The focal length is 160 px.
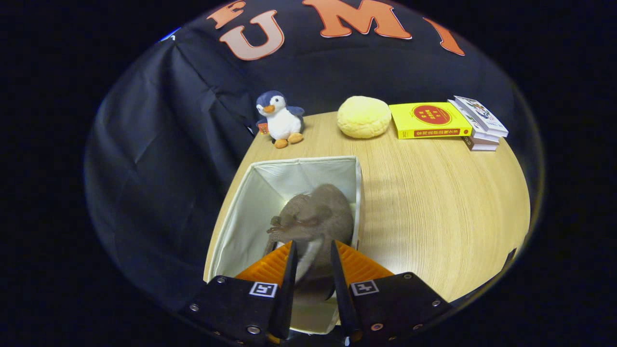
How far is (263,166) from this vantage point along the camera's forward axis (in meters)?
0.265

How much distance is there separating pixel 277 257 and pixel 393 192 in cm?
31.1

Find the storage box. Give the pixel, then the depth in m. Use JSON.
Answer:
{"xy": [251, 203], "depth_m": 0.263}

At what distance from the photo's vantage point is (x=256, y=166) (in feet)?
0.874

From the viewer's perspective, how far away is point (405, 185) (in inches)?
13.01

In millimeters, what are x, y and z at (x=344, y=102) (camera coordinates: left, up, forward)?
(-98, 272, 427)

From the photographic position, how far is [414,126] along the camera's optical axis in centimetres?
36.4

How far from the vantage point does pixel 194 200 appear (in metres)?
0.615

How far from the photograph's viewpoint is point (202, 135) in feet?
2.166

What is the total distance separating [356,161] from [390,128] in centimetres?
34.1

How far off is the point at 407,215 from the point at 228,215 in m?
0.347

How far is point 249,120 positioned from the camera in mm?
799

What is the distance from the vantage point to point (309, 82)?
0.561 metres

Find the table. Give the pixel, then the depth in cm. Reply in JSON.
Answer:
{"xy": [434, 206], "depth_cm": 27.5}

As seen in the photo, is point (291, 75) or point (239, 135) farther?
point (239, 135)

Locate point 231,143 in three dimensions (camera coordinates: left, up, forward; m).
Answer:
(0.476, 0.244, 0.812)

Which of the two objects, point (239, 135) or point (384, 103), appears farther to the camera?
point (239, 135)

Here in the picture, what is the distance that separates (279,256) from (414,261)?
0.277 meters

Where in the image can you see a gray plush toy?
(313, 217)
